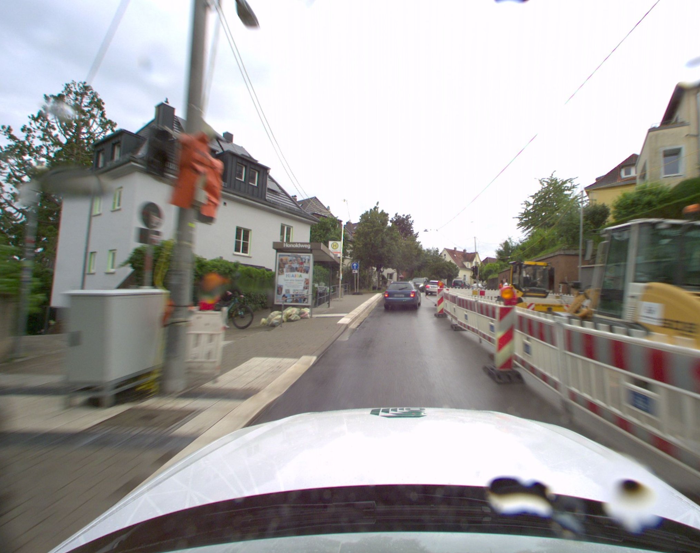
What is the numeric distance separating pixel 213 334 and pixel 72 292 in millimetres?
1676

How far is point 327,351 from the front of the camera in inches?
296

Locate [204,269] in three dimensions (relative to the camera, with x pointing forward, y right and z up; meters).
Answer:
(12.39, -4.92, 0.23)

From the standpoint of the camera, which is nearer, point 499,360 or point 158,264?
point 499,360

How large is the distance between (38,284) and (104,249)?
1246 centimetres

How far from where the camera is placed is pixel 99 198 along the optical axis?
19443mm

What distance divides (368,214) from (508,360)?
1193 inches

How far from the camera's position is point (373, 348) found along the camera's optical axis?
7514 mm

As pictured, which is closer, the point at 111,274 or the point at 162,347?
the point at 162,347

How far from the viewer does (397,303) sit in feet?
52.6

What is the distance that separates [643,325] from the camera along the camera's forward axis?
14.1 ft

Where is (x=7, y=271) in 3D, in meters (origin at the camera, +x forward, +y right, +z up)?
(6.48, -5.71, 0.08)

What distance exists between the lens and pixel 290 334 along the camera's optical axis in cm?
950

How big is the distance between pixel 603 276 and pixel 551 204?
37928mm

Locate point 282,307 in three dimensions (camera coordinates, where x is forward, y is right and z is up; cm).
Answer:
(1266, -238, -110)

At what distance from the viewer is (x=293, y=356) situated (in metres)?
6.76

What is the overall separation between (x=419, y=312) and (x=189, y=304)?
12.1m

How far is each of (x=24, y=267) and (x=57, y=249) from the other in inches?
754

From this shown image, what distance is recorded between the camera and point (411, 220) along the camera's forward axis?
65.8m

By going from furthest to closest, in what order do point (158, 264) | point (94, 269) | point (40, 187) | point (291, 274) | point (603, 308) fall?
point (94, 269)
point (291, 274)
point (158, 264)
point (40, 187)
point (603, 308)

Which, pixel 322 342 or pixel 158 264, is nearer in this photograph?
pixel 322 342

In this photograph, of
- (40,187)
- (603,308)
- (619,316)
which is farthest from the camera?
(40,187)

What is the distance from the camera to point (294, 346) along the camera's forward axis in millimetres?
7737
